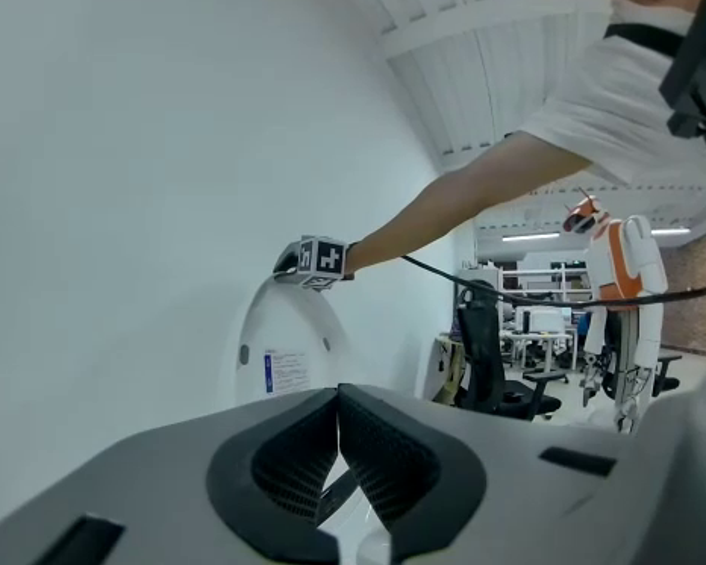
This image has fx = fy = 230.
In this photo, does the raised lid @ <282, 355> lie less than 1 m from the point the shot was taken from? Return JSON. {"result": true}
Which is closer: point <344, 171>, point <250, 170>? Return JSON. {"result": "point <250, 170>"}
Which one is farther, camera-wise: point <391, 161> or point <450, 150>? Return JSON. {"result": "point <450, 150>"}
